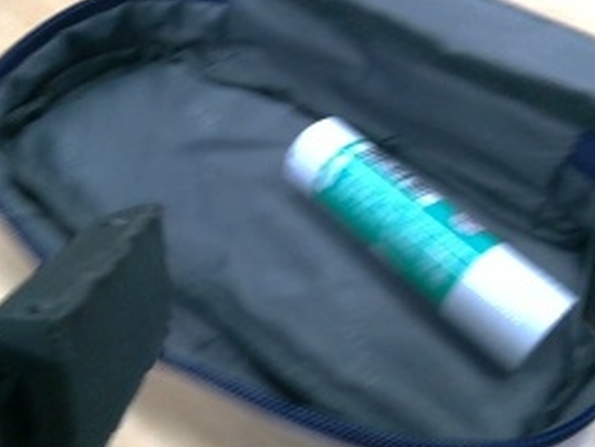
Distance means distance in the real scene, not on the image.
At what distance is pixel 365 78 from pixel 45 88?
0.396ft

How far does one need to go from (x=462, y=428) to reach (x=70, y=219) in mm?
133

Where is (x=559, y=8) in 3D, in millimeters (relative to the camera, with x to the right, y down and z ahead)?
(132, -108, 258)

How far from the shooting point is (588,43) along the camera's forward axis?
0.201 metres

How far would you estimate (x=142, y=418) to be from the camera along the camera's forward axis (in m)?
0.162

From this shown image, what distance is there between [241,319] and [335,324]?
0.093ft

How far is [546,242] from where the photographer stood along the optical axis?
17.6cm

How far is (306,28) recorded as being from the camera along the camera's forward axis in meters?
0.205

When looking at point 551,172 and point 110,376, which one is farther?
point 551,172

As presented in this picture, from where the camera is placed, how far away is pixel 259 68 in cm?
22.6

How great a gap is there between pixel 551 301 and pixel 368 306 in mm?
53

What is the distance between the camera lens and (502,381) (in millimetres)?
152

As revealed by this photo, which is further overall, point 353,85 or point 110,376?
point 353,85

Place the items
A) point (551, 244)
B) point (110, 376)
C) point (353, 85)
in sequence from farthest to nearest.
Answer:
point (353, 85), point (551, 244), point (110, 376)

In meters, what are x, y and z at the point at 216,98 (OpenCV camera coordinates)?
(-0.033, -0.052, 0.223)

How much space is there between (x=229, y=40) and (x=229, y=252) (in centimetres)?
10.1

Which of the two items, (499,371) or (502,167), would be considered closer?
(499,371)

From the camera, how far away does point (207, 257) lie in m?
0.177

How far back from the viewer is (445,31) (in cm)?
17.6

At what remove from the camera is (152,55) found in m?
0.236

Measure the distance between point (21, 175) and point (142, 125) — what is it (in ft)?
0.160

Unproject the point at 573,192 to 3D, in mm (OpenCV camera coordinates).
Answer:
(88, -10, 166)

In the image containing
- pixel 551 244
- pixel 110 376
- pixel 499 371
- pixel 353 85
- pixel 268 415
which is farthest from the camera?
pixel 353 85
